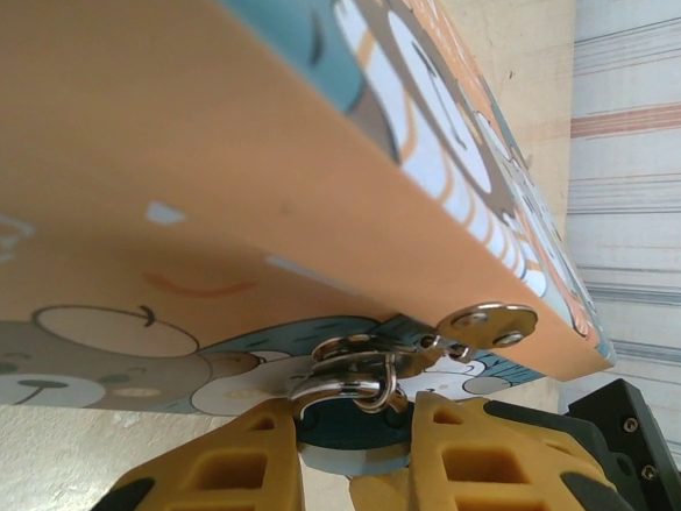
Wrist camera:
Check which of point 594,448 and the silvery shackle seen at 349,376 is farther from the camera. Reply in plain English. Ranking point 594,448 and the silvery shackle seen at 349,376 by depth, the farther comes out as point 594,448.
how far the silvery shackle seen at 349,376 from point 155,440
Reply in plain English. In the real scene, the silvery shackle seen at 349,376 and point 155,440 are separated by 105mm, point to point.
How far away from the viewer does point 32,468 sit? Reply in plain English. In camera coordinates, point 32,468 has a depth of 123mm.
